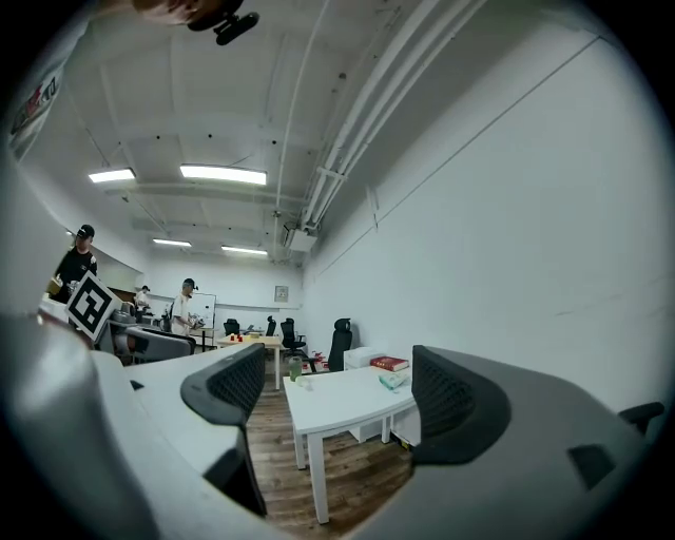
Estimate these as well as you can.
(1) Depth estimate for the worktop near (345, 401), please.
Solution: About 64.2 centimeters
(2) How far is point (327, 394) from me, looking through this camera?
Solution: About 71.2 centimeters
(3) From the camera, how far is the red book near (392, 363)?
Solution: About 108.4 centimeters
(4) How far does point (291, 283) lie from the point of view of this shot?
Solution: About 544.4 centimeters
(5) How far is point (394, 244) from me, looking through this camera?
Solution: About 141.9 centimeters
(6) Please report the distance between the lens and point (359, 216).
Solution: About 214.0 centimeters
